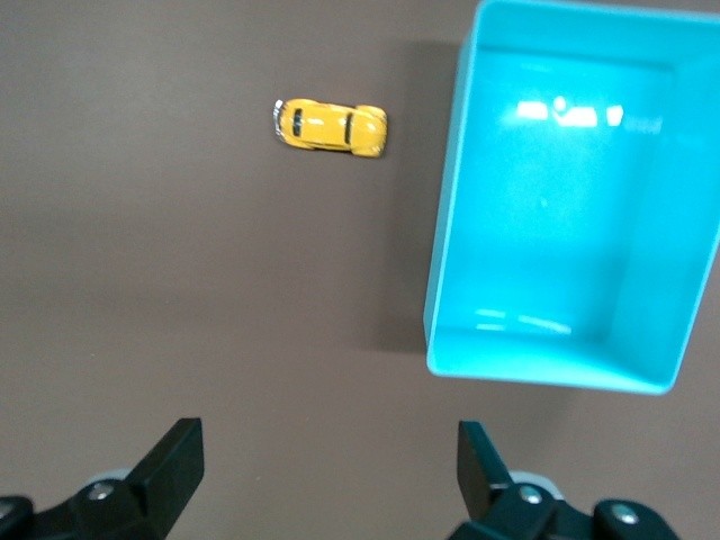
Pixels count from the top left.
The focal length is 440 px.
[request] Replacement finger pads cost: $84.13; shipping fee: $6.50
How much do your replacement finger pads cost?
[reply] $84.13
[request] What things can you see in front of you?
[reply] A yellow toy car and a blue bin
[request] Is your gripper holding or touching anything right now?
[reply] No, the gripper's fingers are open and not holding or touching anything.
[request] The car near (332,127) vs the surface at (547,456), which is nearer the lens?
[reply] the car near (332,127)
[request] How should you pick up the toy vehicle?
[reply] Close the fingers gently on its two long sides and lift it straight up, so it doesn't roll away.
